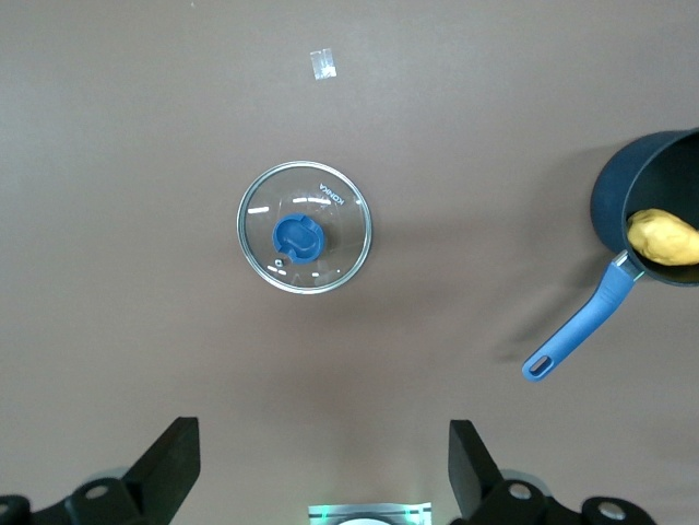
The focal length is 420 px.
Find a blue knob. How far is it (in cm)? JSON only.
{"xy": [297, 237], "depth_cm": 50.2}
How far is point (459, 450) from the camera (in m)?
0.134
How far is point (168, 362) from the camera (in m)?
0.603
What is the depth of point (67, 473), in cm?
66.9
